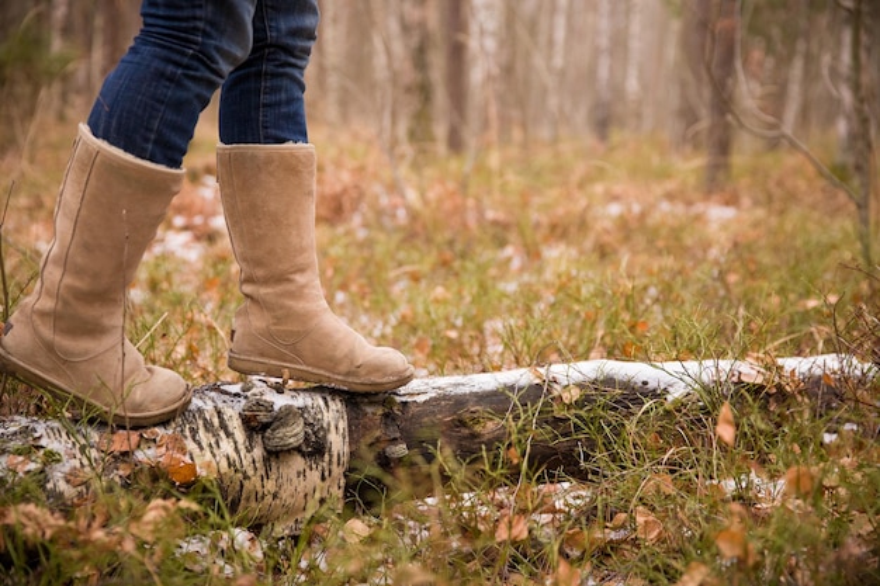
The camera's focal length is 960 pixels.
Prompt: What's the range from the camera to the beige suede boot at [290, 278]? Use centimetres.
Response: 140.0 cm

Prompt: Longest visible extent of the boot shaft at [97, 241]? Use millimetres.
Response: 270 mm

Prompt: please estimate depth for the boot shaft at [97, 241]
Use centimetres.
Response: 122.5 cm

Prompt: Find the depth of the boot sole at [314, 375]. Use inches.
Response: 55.7 in

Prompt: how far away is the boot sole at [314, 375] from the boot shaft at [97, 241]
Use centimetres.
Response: 36.8 cm

